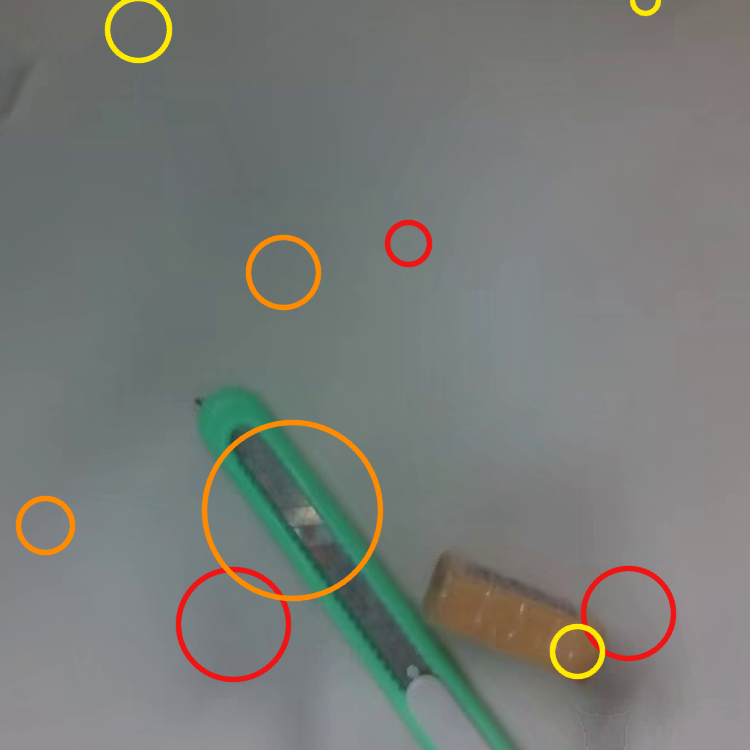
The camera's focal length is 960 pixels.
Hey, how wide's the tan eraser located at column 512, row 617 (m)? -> 0.015 m
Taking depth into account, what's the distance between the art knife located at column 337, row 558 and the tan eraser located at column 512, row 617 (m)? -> 0.038 m
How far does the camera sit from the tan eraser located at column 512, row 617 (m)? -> 0.189 m
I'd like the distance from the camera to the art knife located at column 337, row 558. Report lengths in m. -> 0.205 m
